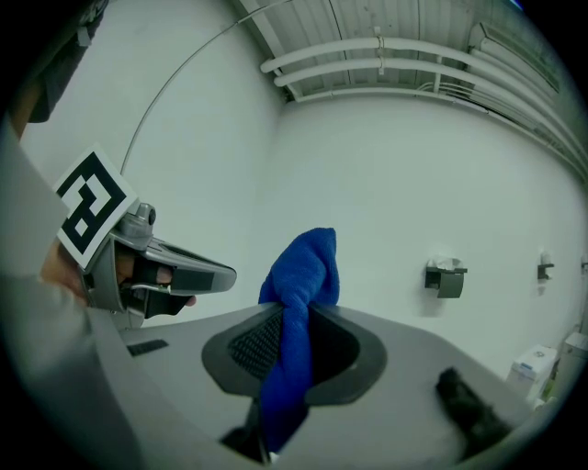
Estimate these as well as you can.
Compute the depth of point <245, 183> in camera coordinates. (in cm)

85.7

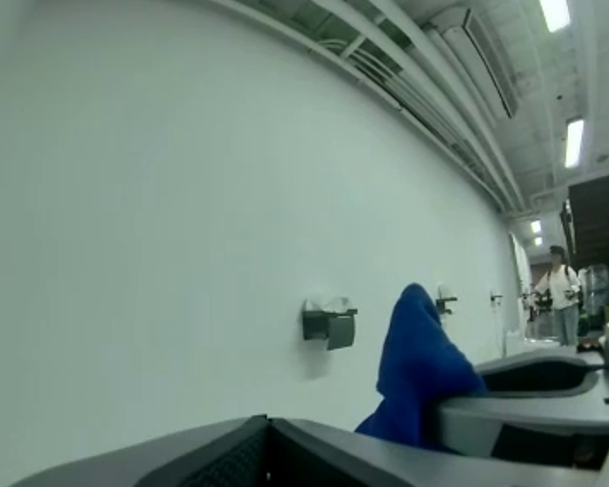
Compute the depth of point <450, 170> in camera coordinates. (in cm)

239.2

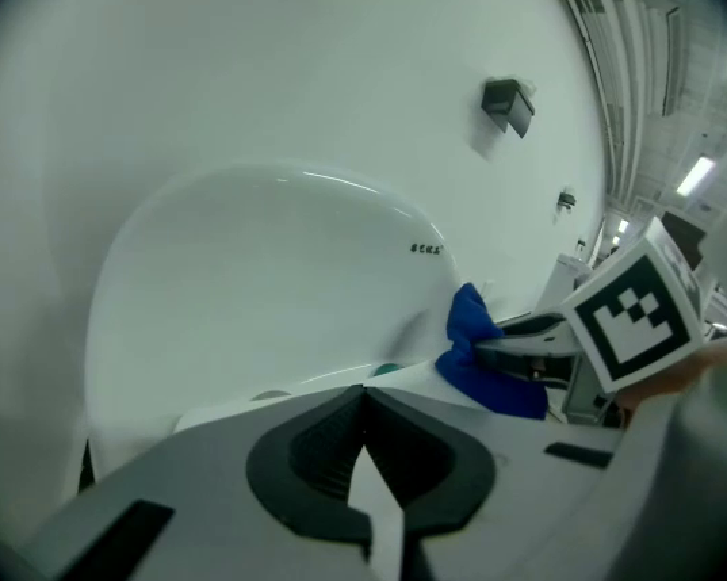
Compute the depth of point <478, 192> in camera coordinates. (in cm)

61.8

